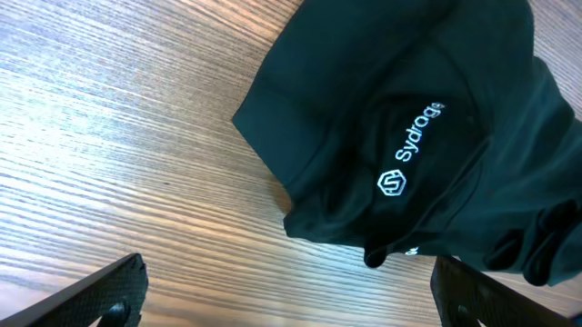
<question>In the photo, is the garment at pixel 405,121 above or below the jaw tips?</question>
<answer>above</answer>
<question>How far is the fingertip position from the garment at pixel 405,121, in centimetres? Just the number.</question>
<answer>11.6</answer>
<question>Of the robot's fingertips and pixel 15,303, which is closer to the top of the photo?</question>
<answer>the robot's fingertips</answer>
